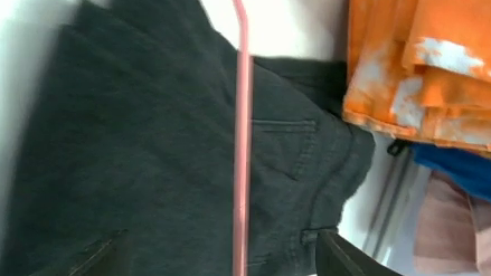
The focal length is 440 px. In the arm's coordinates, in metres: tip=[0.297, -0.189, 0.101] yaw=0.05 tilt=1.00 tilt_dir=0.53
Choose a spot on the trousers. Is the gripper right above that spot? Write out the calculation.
Trousers: pixel (135, 140)
Going straight down, the gripper lands at: (96, 186)
Offset right in the image: about 0.021 m
Offset up in the image: about 0.015 m
Image right, in the arm's axes = (cos(yaw), sin(yaw)) = (cos(0.05), sin(0.05)) = (0.999, 0.050)
Image up, in the arm's axes = (-sin(yaw), cos(yaw)) = (-0.050, 0.999)
Move = offset right * image right + offset up * image up = 0.021 * (0.999, 0.050) + 0.015 * (-0.050, 0.999) = (0.020, 0.016) m
Target = tip + move = (0.297, -0.189) + (0.020, 0.016) = (0.317, -0.173) m
Distance to move = sqrt(0.020^2 + 0.016^2) = 0.026 m
Lined up (within 0.02 m)? 0.026 >= 0.02, so no
